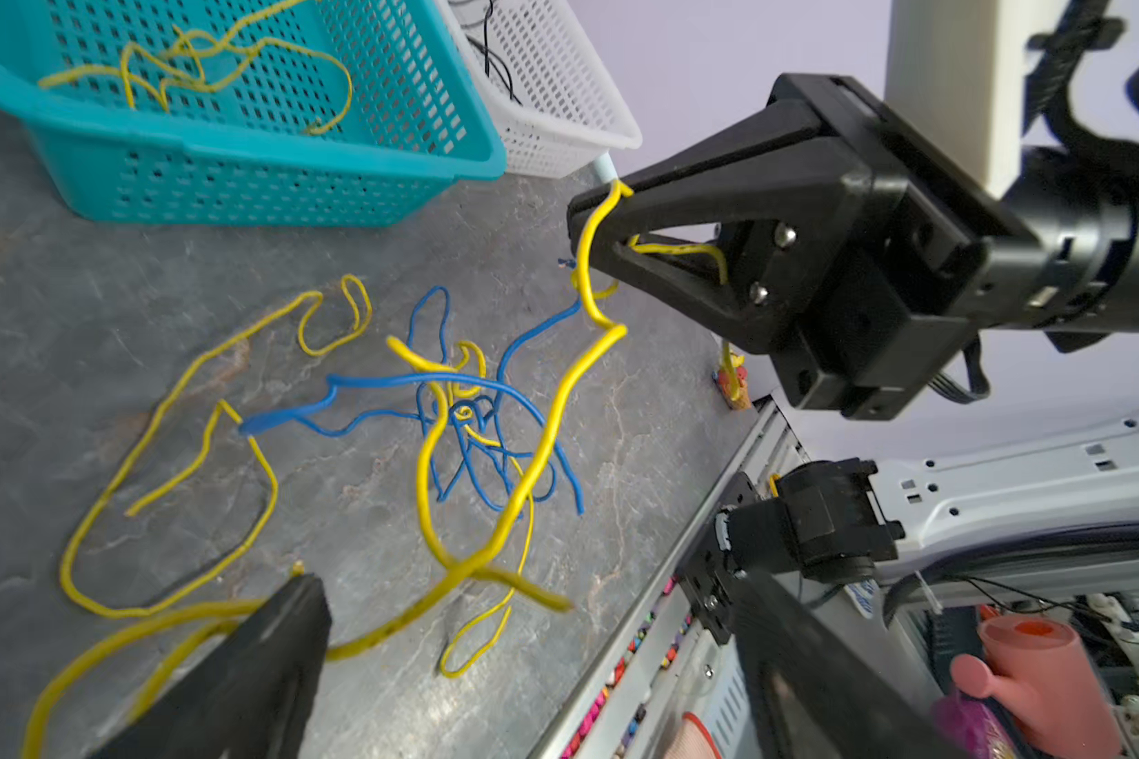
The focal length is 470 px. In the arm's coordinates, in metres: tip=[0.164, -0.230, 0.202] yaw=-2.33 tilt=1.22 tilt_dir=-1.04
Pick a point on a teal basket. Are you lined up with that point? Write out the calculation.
Teal basket: at (28, 5)
Spot straight below the gripper: (264, 677)
Gap right in the image ~ -0.223 m
Gap up in the image ~ 0.292 m
Image right, in the arm's axes = (cos(yaw), sin(yaw)) = (cos(-2.33), sin(-2.33)) = (-0.688, -0.725)
Image up, in the arm's axes = (-sin(yaw), cos(yaw)) = (0.725, -0.688)
Move = gap right * image right + gap up * image up = -0.223 * (-0.688, -0.725) + 0.292 * (0.725, -0.688) = (0.365, -0.039) m
Target = tip + move = (0.164, -0.230) + (0.365, -0.039) = (0.529, -0.269) m
Length of the move = sqrt(0.365**2 + (-0.039)**2) = 0.367 m
Lined up (within 0.02 m)? 0.367 >= 0.02, so no
